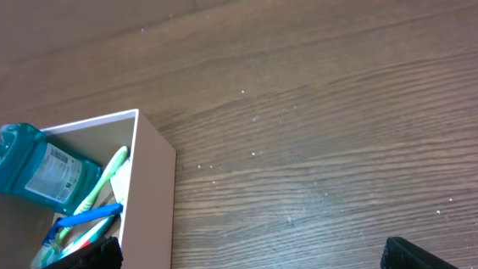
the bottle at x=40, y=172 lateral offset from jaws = left 9 in
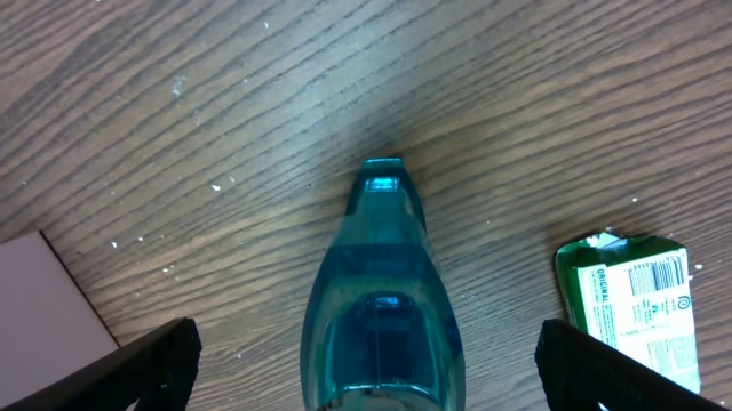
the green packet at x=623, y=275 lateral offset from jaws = right 5 in
